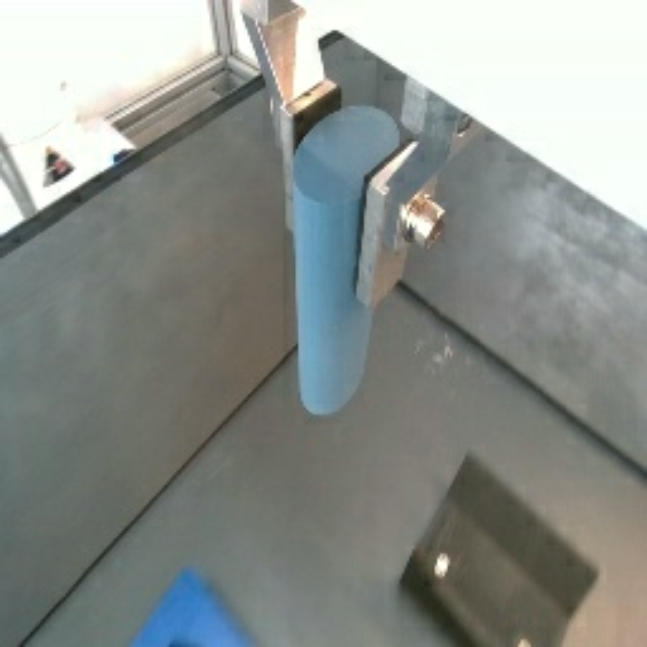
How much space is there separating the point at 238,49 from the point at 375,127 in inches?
35.75

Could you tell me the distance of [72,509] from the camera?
0.348 m

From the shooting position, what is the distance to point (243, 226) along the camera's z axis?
17.23 inches

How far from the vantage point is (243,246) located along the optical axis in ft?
1.436

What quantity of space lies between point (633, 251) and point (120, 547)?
549 mm

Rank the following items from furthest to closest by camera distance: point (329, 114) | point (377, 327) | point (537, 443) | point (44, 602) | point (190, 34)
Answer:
point (190, 34), point (377, 327), point (537, 443), point (44, 602), point (329, 114)

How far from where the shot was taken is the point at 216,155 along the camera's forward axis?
1.387ft

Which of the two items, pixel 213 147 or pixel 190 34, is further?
pixel 190 34

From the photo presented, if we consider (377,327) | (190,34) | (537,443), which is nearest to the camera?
(537,443)

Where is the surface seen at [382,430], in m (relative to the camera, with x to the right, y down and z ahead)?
(0.072, 0.084, 0.424)

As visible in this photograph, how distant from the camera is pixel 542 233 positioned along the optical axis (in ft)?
1.433

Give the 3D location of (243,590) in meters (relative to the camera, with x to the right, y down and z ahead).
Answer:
(-0.064, 0.176, 0.350)

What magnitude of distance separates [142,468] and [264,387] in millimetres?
139

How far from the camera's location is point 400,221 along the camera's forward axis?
11.0 cm

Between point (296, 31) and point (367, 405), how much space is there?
35.1 centimetres

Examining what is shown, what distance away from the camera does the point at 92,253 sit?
361 millimetres

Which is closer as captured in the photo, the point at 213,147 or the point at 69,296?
the point at 69,296

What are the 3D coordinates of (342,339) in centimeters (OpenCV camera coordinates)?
(1.1, 0.4, 15.8)

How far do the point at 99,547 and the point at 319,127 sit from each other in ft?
1.197

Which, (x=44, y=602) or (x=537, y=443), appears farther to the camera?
(x=537, y=443)

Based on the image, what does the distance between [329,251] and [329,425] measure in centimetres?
31.7

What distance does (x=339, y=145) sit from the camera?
0.128m

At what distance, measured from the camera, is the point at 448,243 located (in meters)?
0.487
